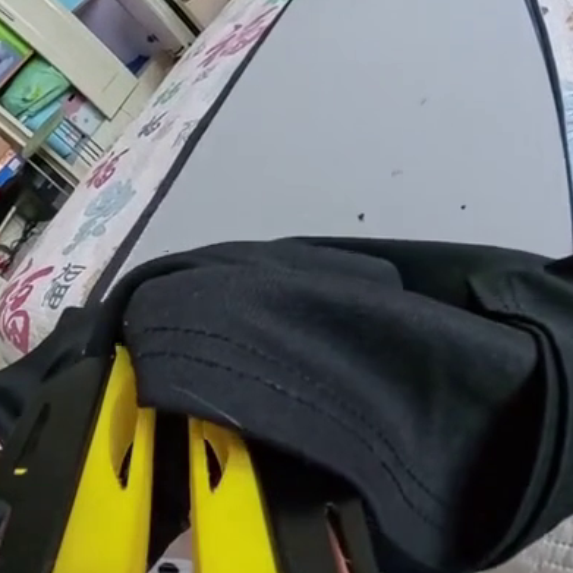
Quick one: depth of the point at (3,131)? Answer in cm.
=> 239 centimeters
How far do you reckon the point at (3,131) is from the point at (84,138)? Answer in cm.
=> 65 centimeters
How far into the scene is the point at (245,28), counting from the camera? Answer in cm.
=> 116 centimeters
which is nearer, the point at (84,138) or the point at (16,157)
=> the point at (16,157)
